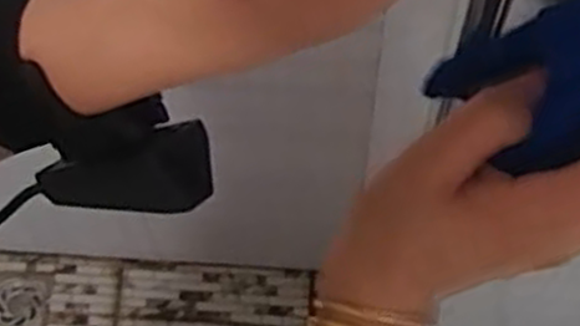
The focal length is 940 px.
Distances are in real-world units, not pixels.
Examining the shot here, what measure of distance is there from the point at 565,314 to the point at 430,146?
341 mm

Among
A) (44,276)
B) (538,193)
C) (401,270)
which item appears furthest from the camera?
(44,276)

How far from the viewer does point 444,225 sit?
301 millimetres

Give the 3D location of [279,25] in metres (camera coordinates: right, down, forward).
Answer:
(-0.003, -0.040, 0.276)

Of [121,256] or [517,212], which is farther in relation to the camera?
[121,256]

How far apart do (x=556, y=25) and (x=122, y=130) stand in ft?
0.539

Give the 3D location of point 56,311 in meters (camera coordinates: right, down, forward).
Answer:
(-0.362, 0.231, 1.473)

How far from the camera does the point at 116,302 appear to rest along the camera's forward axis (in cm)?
148.4

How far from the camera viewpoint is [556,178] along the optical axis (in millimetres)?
280

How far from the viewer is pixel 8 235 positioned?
1501mm

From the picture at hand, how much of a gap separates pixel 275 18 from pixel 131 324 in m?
1.253

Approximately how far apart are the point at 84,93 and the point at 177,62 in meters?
0.042

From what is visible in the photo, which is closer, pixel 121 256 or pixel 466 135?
pixel 466 135

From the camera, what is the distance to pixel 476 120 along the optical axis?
296mm

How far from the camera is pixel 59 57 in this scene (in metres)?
0.312

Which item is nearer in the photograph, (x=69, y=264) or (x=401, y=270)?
(x=401, y=270)

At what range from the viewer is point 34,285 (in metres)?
1.489

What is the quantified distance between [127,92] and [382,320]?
0.392 ft

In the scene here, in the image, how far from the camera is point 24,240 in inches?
59.29

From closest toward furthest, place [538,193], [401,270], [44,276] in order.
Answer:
[538,193] < [401,270] < [44,276]

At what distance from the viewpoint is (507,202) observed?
289 mm

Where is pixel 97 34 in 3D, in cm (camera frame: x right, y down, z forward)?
(-6.1, -4.1, 30.3)

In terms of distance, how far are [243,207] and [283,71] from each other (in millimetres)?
592
